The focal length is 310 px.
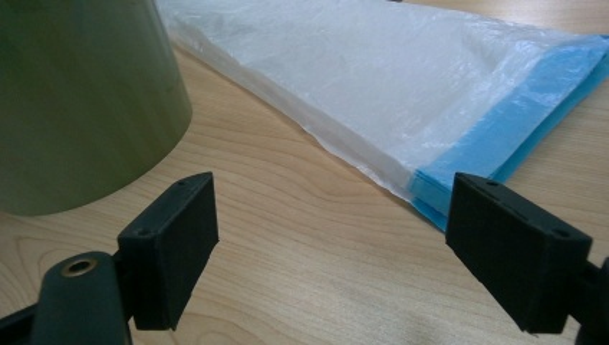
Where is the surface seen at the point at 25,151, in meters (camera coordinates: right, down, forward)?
(-0.153, -0.011, 0.170)

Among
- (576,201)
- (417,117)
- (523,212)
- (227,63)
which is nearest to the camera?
(523,212)

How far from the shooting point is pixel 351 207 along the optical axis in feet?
0.572

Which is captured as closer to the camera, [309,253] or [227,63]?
[309,253]

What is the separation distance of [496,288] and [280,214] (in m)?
0.116

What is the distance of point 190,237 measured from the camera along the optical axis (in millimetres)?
81

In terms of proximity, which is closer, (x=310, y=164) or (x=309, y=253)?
(x=309, y=253)

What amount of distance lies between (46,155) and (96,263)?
156mm

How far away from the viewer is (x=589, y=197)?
0.168 metres

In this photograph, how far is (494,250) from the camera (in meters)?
0.079

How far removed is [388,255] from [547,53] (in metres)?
0.209

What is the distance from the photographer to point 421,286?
0.454 ft

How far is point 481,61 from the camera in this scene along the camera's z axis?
25.8cm

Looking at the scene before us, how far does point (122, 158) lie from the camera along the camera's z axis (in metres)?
0.203

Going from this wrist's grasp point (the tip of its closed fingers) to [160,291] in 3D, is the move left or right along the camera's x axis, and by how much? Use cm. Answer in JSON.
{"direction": "left", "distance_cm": 4.0}

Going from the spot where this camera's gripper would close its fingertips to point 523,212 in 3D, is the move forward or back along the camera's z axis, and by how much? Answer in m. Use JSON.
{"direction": "back", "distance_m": 0.039}

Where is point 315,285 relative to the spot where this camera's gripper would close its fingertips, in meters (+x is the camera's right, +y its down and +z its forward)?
(-0.003, 0.046, 0.033)

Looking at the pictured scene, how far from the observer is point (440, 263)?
144mm

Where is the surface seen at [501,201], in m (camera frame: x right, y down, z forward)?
(0.050, 0.007, 0.078)

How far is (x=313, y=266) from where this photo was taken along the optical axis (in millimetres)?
152

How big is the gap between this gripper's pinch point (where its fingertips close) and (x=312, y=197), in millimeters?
71

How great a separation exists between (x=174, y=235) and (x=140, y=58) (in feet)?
0.532

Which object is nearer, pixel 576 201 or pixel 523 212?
pixel 523 212

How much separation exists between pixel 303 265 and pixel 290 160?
7.7 centimetres

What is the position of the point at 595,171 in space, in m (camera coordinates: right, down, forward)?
(0.168, 0.000, 0.179)

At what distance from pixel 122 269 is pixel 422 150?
0.553 ft

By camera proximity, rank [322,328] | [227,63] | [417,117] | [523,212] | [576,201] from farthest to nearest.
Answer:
[227,63] → [417,117] → [576,201] → [322,328] → [523,212]
